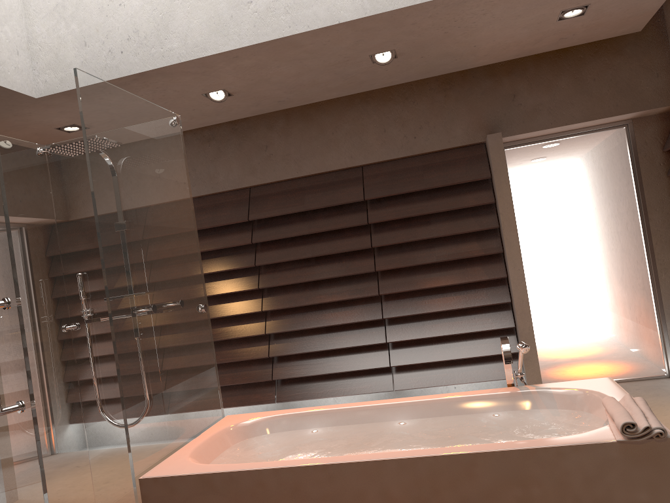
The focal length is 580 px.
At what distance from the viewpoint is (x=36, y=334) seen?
3.15m

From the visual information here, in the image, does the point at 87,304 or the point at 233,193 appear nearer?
the point at 87,304

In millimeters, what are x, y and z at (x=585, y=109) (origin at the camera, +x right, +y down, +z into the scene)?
(1849, -1047, 4287)

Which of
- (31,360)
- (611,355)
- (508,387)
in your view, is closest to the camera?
(508,387)

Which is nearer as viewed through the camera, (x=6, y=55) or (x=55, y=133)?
(x=6, y=55)

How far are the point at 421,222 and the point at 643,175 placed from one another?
5.65 feet

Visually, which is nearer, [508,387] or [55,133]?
[508,387]

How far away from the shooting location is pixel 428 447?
2.44m

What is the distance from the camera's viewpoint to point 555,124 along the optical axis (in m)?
4.33

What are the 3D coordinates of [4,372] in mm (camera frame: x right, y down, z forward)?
(-1207, 441, 2121)

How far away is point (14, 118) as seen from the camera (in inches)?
149

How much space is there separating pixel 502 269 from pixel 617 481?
2.52 metres

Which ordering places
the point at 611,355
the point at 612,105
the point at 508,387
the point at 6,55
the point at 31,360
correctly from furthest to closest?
the point at 611,355, the point at 612,105, the point at 6,55, the point at 31,360, the point at 508,387

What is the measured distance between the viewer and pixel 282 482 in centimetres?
222

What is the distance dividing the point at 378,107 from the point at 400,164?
19.3 inches

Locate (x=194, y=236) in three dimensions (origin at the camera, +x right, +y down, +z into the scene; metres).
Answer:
(-0.78, -0.09, 3.22)

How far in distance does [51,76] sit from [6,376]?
208 cm

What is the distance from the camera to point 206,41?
325cm

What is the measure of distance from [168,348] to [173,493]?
690 mm

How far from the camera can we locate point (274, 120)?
481 centimetres

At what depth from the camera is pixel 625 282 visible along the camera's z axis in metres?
4.50

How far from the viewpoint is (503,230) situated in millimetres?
4184

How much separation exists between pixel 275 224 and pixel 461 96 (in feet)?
5.89
